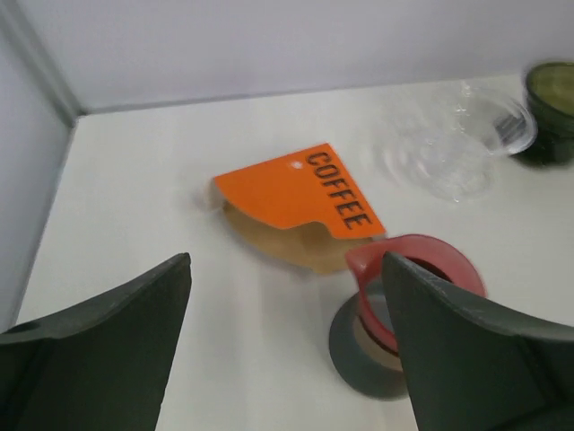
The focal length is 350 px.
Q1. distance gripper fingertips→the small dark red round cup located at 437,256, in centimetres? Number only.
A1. 12.1

